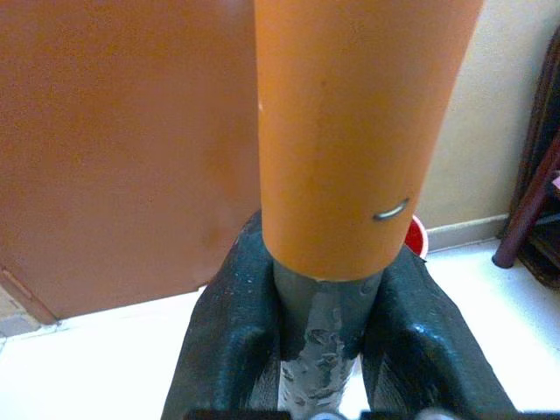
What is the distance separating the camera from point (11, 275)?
0.821 meters

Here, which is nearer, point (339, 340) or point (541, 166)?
point (339, 340)

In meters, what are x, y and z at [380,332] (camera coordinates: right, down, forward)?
(0.018, 0.023, 0.066)

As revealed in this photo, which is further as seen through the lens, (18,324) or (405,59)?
(18,324)

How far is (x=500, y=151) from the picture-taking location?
0.868m

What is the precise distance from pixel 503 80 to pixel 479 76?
0.212 ft

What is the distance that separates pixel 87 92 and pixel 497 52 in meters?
0.781

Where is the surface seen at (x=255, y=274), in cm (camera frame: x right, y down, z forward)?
(-0.5, 1.2, 6.6)

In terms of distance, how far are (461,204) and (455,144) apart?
0.201m

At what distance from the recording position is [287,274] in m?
0.062

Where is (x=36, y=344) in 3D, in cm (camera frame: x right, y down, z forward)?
(-64.5, 34.7, 90.8)

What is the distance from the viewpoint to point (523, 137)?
0.849m

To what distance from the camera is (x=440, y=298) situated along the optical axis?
0.064 meters

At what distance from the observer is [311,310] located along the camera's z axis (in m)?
0.064

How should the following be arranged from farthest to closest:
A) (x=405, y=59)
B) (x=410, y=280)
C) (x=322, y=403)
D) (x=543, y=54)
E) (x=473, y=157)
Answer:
(x=473, y=157) > (x=543, y=54) > (x=322, y=403) > (x=410, y=280) > (x=405, y=59)

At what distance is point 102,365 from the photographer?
85.5 cm

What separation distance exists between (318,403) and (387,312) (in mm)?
40

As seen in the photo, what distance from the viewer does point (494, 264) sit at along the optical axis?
3.206 ft

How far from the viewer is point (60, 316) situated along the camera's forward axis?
94.2 centimetres

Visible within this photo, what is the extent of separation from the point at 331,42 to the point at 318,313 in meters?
0.045

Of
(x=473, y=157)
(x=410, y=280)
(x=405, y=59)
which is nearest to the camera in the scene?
(x=405, y=59)

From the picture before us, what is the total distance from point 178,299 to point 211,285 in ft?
3.191

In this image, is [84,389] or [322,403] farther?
[84,389]
